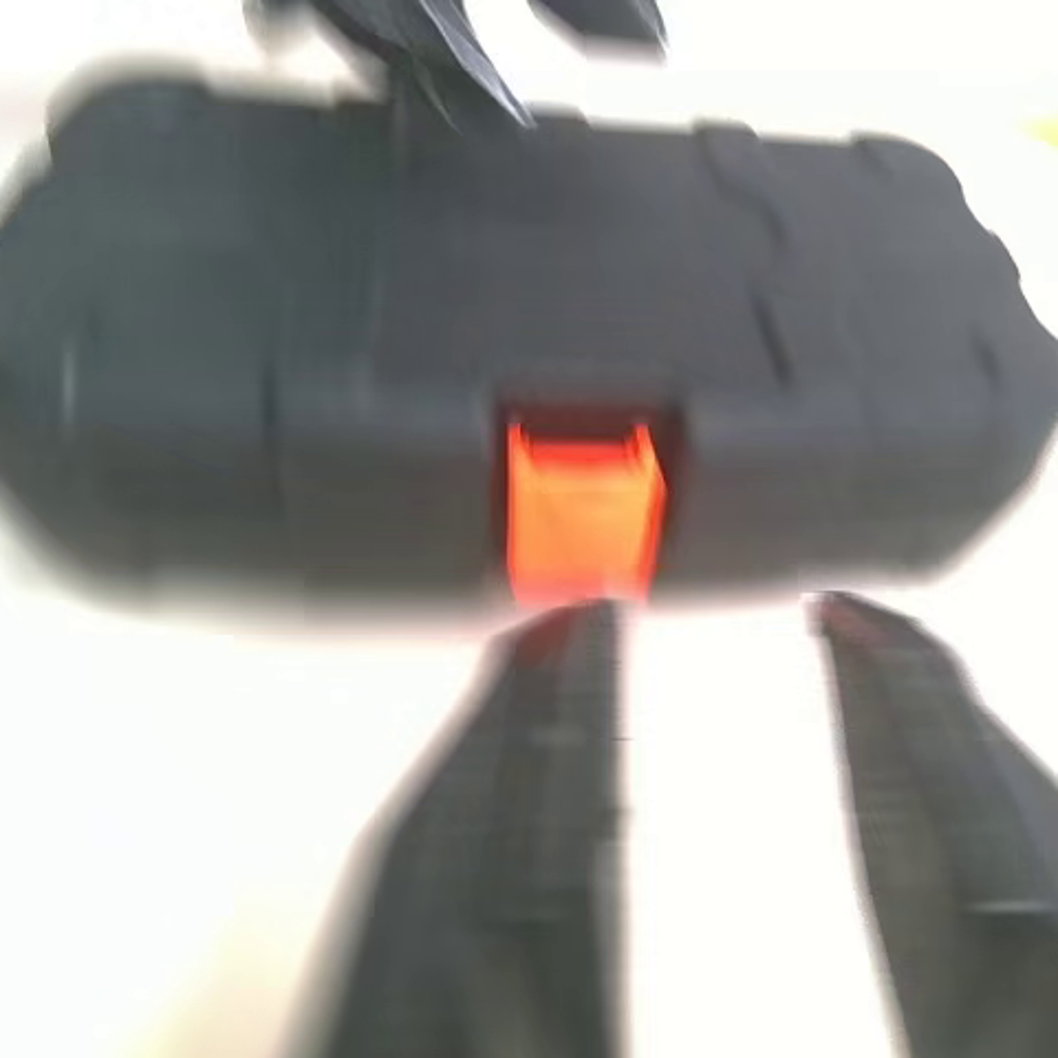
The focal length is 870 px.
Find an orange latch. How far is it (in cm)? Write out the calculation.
Location: (585, 497)
Edges: (508, 513), (662, 513)
Size in pixels = 662 - 508 = 154 px
Actual size ≈ 3.3 cm
Depth = focal length × actual size / size in pixels = 870 × 3.3 / 154 = 18.6 cm
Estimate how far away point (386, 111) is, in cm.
22.8
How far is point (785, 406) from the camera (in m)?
0.180
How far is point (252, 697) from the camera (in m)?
0.182
